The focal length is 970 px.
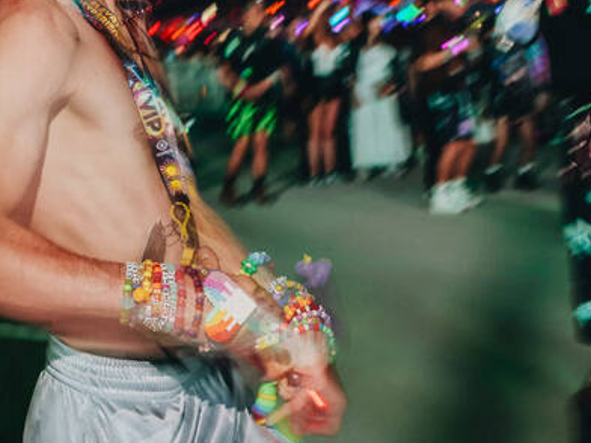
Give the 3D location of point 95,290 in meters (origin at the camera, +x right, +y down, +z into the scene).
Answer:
(-0.28, 0.10, 1.38)

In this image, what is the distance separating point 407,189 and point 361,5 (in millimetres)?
5896

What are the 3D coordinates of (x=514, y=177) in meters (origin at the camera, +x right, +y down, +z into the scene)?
(2.27, -0.46, 9.93)

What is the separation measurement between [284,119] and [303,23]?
4.63 feet

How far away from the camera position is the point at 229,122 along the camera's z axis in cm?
1485

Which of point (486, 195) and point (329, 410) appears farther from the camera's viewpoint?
point (486, 195)

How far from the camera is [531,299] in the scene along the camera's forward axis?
5.70 metres

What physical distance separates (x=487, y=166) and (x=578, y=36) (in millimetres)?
7785

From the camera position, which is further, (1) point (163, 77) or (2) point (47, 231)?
(1) point (163, 77)

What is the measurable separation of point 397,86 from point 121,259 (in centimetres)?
956

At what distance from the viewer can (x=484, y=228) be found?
307 inches

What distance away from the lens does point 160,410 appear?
1.57 m

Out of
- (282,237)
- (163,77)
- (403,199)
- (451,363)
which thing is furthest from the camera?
(403,199)

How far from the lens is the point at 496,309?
5.59 m

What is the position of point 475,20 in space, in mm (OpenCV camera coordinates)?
(2017, -2254, 10738)

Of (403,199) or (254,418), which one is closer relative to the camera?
(254,418)

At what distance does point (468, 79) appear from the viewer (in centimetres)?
962

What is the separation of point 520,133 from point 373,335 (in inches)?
205

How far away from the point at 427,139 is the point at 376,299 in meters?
3.48

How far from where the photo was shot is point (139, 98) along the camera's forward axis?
62.1 inches

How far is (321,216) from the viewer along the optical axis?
29.1 feet

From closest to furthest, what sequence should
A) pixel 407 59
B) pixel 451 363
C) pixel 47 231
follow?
pixel 47 231, pixel 451 363, pixel 407 59

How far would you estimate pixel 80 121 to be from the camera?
1492mm
